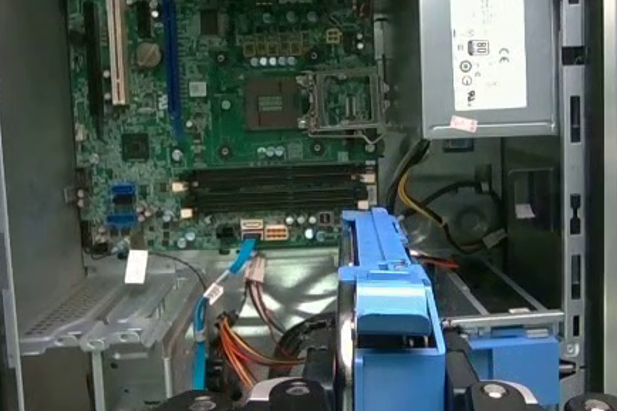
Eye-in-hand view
Ignore everything else; how wide is the square chip seen at x=272, y=97, in mm? Answer in JSON.
=> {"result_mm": 43}
How far away from the viewer does the square chip seen at x=272, y=97 sit, in mm? Answer in JSON.
=> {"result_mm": 454}
